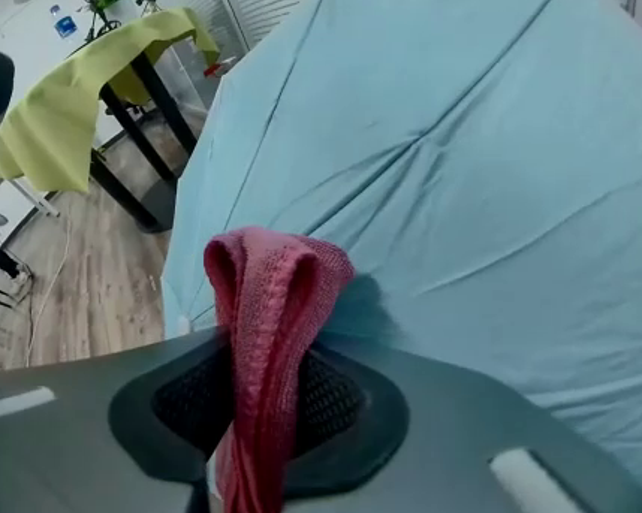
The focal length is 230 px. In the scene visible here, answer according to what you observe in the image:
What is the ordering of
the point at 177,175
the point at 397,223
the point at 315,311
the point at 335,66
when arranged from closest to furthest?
the point at 315,311
the point at 397,223
the point at 335,66
the point at 177,175

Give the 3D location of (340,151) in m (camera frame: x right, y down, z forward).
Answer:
(0.013, -0.058, 0.120)

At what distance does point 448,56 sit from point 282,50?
171mm

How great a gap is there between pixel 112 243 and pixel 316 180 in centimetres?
142.3

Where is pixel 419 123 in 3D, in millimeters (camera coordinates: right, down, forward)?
(53, -63, 101)

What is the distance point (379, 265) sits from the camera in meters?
0.11

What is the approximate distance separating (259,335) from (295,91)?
6.61 inches

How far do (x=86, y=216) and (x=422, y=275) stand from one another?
213.8 cm

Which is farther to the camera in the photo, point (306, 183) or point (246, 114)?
point (246, 114)

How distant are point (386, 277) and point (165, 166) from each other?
1.52 metres

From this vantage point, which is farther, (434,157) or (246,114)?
(246,114)

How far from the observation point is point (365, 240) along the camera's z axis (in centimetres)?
11.1

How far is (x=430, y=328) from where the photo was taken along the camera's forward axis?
0.10m

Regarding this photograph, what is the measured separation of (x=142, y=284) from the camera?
79.4 centimetres

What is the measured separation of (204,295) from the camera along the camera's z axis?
160 mm

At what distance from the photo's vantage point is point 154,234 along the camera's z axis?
930 mm

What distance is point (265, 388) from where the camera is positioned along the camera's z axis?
0.259 feet

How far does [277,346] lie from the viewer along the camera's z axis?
2.98 inches

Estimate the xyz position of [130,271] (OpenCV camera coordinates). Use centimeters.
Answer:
(-86.9, 11.3, 83.5)

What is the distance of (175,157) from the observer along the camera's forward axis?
127.6 cm

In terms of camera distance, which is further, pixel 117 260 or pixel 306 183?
pixel 117 260

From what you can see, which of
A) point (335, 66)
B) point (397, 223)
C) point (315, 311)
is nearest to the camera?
point (315, 311)

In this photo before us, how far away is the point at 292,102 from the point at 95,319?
4.048 ft
